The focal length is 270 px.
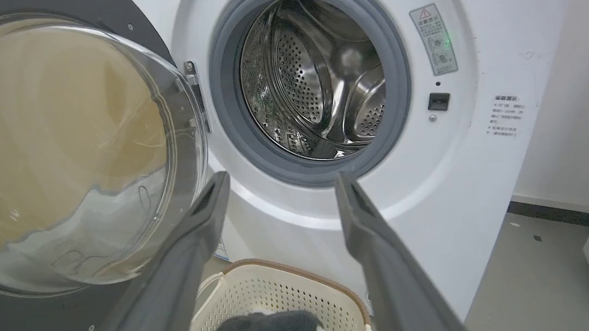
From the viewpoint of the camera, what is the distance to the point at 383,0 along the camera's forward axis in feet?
1.026

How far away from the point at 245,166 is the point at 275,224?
134 millimetres

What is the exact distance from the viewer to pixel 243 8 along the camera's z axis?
1.266 feet

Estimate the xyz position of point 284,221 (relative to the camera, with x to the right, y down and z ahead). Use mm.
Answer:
(-21, 112, 532)

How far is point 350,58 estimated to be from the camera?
28.09 inches

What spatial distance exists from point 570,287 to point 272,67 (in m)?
0.919

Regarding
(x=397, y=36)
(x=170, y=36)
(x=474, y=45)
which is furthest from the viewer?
(x=170, y=36)

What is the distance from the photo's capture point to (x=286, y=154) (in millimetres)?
546

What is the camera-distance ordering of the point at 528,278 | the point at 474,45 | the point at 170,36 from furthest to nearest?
1. the point at 528,278
2. the point at 170,36
3. the point at 474,45

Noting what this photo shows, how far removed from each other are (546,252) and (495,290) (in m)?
0.212

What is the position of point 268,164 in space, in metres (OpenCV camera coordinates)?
(-0.049, -0.003, 0.513)

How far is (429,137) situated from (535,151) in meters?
0.596

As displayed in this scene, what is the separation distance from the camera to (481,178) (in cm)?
34.0

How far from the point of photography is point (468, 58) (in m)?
0.300

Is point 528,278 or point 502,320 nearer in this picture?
point 502,320

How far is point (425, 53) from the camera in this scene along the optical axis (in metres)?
0.320

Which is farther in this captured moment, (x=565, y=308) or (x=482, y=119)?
(x=565, y=308)

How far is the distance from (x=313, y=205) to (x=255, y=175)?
130mm

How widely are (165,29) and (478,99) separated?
47.9 cm

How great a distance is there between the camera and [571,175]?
0.717 metres

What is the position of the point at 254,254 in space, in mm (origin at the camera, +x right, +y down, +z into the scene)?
(-96, 211, 630)

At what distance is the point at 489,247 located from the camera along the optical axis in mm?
379

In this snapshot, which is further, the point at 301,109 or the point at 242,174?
the point at 301,109
